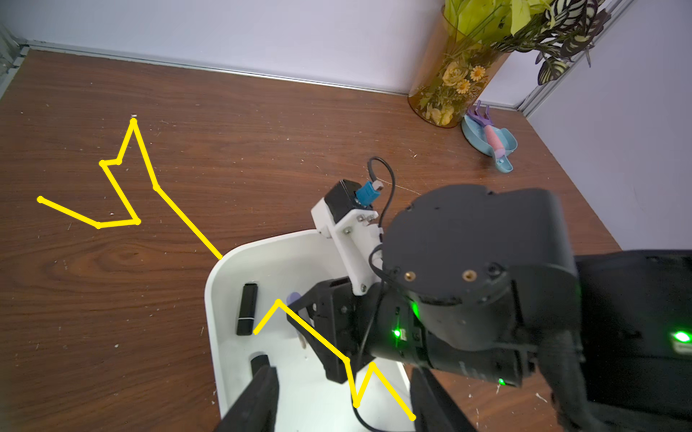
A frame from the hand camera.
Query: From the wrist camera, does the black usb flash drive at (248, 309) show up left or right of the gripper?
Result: left
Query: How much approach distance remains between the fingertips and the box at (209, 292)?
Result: 11.4 centimetres
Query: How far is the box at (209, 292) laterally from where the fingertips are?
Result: left by 12.7 centimetres
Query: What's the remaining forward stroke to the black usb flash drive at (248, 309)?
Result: 15.2 centimetres
